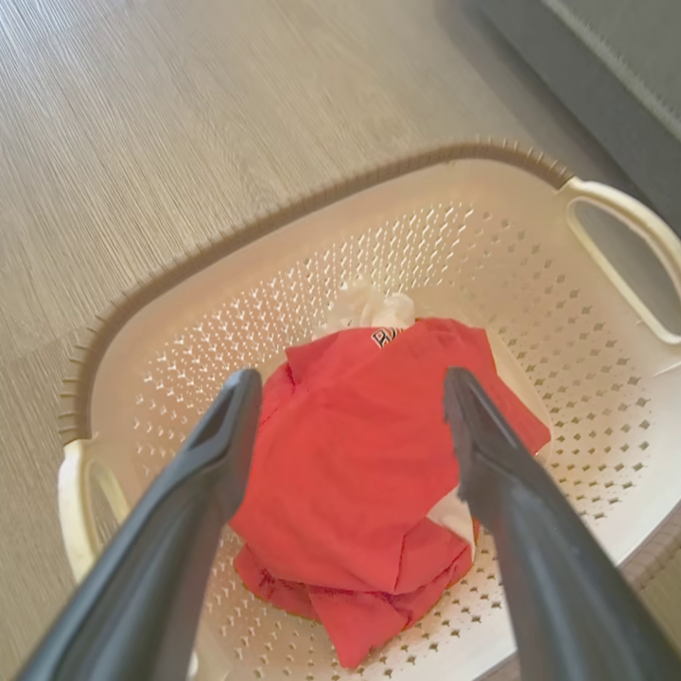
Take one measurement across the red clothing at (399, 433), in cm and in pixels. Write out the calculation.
True span ≈ 23.1 cm
Edges: (266, 598), (482, 331)
Apparent span = √((482 - 266)² + (598 - 331)²) = 343 px
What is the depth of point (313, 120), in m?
0.458
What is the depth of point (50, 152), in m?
0.420
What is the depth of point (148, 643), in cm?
5.6
